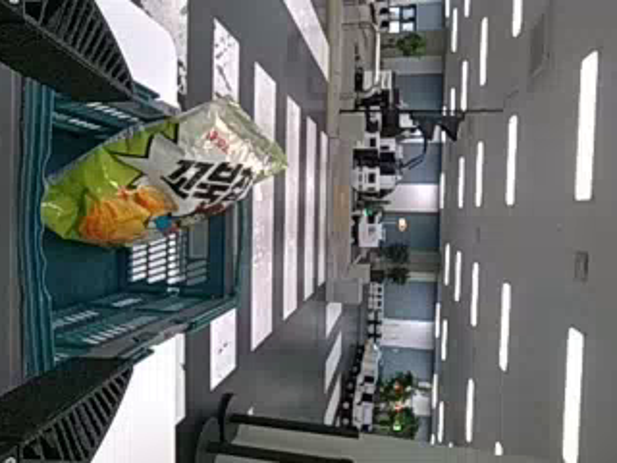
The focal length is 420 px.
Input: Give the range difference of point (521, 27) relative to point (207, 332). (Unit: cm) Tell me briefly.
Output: Subtracting the depth of point (207, 332) from that of point (521, 27) gives 330 cm.
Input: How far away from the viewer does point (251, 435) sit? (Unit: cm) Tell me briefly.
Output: In this image, the depth of point (251, 435) is roughly 305 cm.
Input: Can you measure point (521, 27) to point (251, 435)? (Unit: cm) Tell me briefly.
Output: From point (521, 27) to point (251, 435) it is 611 cm.
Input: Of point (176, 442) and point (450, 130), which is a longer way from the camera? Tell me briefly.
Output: Between point (176, 442) and point (450, 130), the one lying at greater depth is point (450, 130).
